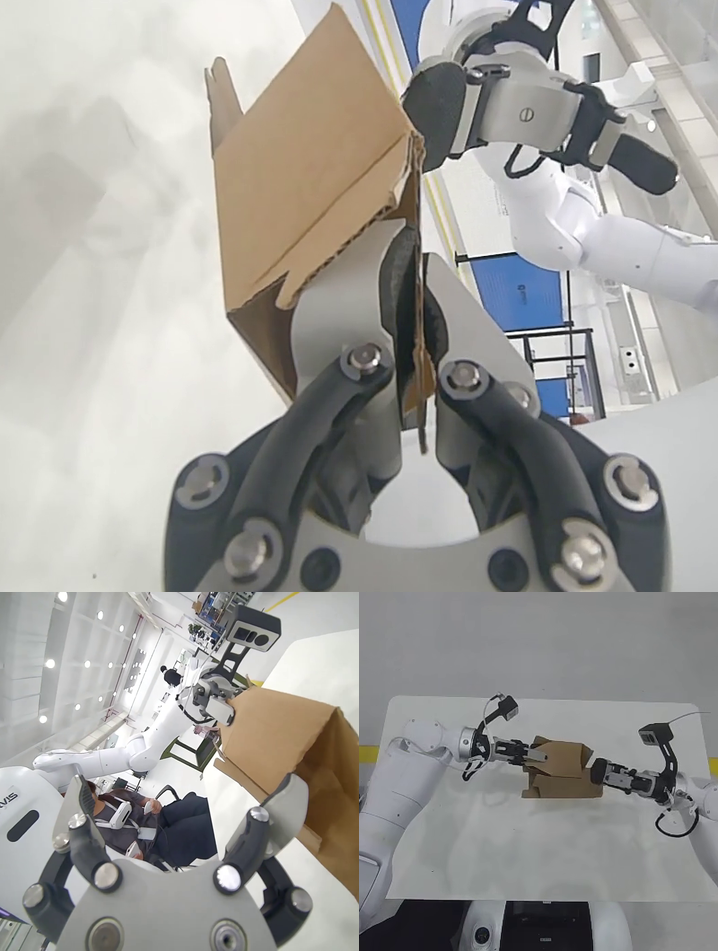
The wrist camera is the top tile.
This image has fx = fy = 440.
z offset pixel (x=261, y=60) from pixel (x=529, y=528): 40 centimeters
nearer to lens (pixel (x=710, y=79) / pixel (x=317, y=501)): Pixel (x=317, y=501)
Euclidean distance pixel (x=529, y=528) to pixel (x=710, y=79): 670 centimeters
pixel (x=603, y=309) vs pixel (x=461, y=173) closest: Pixel (x=461, y=173)
range to pixel (x=403, y=16): 283 centimeters
spatial distance pixel (x=261, y=60) to pixel (x=603, y=309): 562 centimeters
distance from pixel (x=317, y=501) to pixel (x=461, y=173): 408 centimeters
